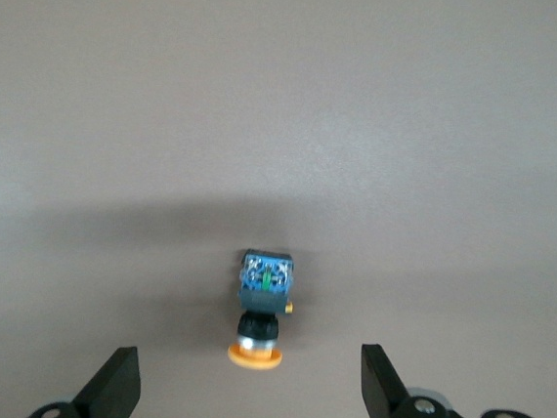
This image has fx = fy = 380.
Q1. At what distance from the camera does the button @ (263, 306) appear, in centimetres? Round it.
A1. Approximately 26 cm

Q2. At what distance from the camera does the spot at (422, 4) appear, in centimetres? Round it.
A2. Approximately 27 cm

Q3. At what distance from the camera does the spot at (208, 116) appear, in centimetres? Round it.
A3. Approximately 27 cm

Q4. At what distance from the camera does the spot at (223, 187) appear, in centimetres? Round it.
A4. Approximately 27 cm

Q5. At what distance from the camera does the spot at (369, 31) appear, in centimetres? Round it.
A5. Approximately 27 cm

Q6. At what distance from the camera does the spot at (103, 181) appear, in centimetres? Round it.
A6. Approximately 27 cm

